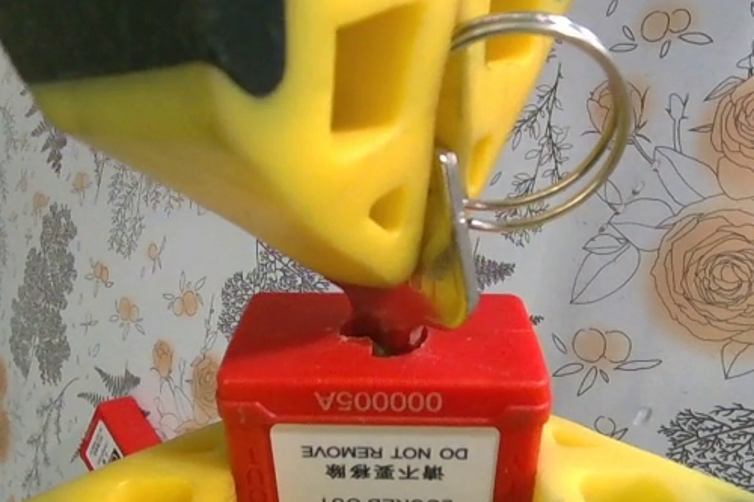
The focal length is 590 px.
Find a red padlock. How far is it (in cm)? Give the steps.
Location: (383, 471)
Endpoints: (227, 441), (538, 443)
Size in the image = √((538 − 227)² + (443 − 441)²) = 311 px
Actual size ≈ 3.6 cm
Distance = focal length × actual size / size in the image = 590 × 3.6 / 311 = 6.8 cm
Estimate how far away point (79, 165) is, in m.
0.373
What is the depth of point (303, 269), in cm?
25.4
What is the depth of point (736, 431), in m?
0.157
